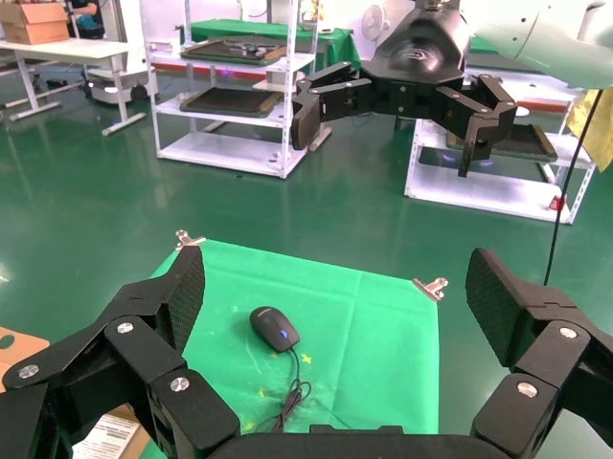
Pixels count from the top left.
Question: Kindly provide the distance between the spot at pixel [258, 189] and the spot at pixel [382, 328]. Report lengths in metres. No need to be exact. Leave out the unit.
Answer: 1.83

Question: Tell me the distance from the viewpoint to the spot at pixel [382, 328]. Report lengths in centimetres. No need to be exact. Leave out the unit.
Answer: 81

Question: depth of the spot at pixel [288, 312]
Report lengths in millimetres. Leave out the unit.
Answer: 831

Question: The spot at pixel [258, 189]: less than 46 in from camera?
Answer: No

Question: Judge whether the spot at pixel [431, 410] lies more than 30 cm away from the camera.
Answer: Yes

